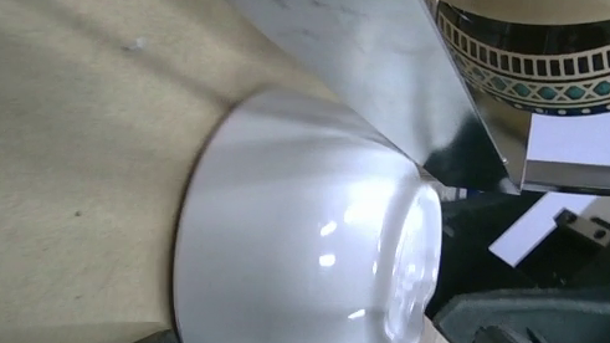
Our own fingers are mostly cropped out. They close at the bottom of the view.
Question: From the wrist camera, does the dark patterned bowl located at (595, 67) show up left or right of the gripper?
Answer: To bring the tool in line with the dark patterned bowl located at (595, 67), nudge it right.

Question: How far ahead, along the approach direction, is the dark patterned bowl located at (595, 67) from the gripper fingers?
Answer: The dark patterned bowl located at (595, 67) lies ahead of the gripper tips, along the gripper axis, by 57 mm.

